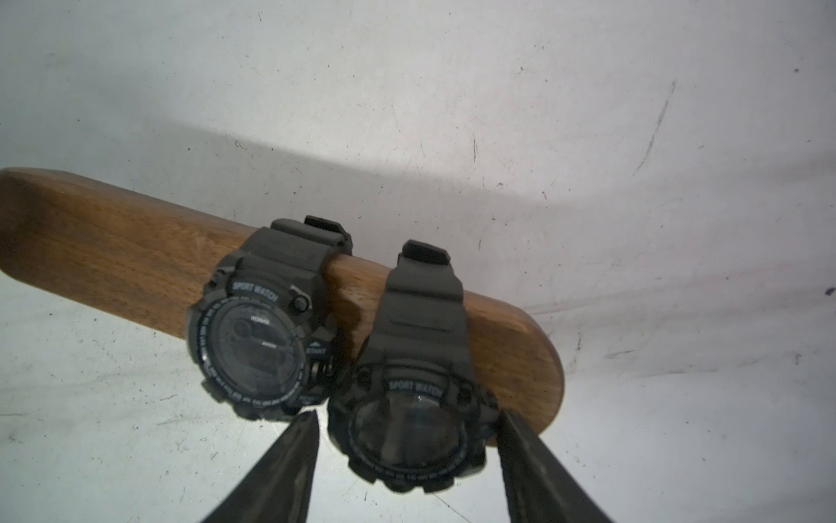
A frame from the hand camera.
### If the inner black sport watch at [257, 344] got shoved away from the outer black sport watch at [419, 316], would it move to the right from the camera's view?
A) yes
B) no
B) no

### From the camera's view, is it untrue that the outer black sport watch at [419, 316] is not to the right of the inner black sport watch at [257, 344]?
A) no
B) yes
B) yes

